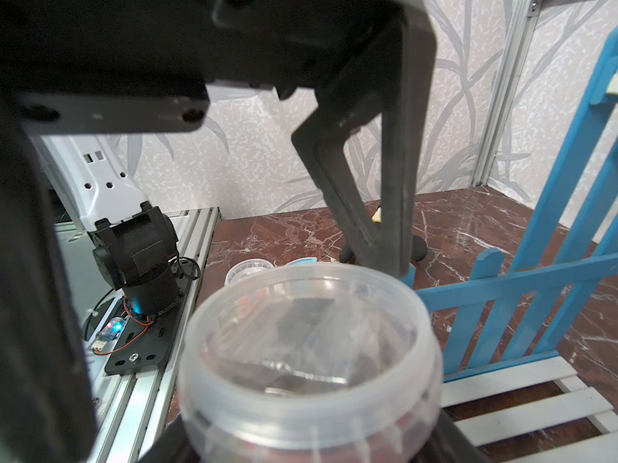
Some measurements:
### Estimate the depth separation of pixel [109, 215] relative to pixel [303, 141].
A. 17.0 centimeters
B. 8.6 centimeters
A

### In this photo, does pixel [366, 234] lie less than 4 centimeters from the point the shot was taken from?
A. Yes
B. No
B

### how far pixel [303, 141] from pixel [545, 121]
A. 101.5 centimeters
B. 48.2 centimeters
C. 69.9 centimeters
C

